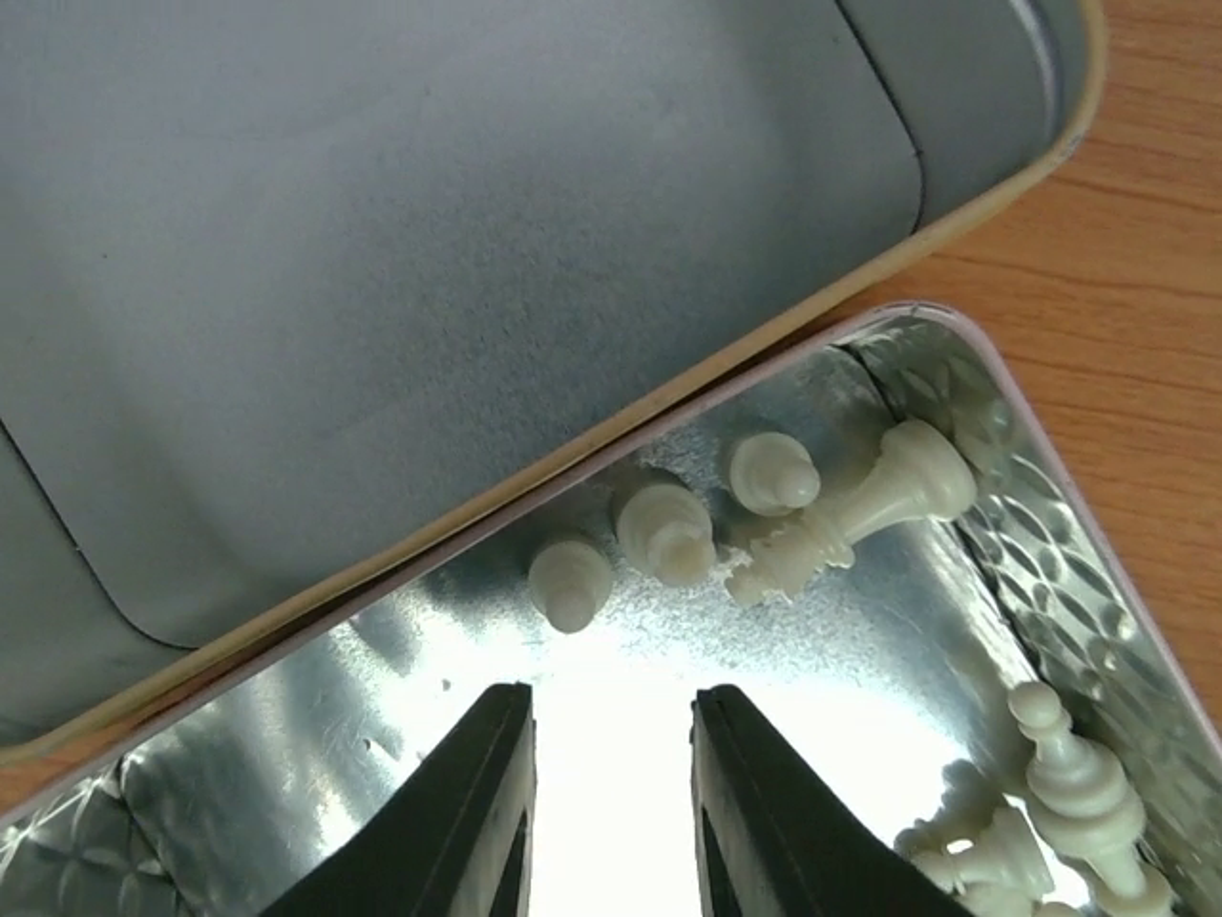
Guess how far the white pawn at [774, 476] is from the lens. Approximately 14 centimeters.
